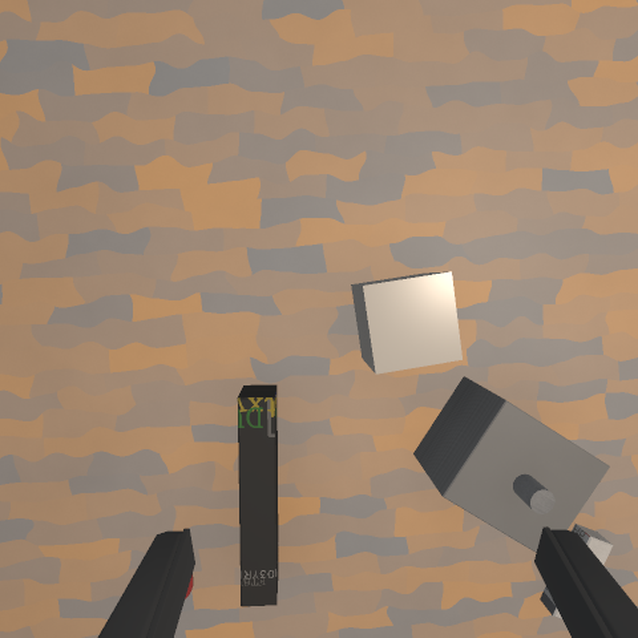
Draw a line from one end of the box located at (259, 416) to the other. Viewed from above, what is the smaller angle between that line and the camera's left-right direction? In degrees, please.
approx. 90 deg
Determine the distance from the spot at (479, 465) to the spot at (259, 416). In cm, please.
approx. 10.4 centimeters
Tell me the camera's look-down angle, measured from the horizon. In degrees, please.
approx. 84 deg
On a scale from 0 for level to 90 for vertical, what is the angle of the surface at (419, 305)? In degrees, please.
approx. 0 deg
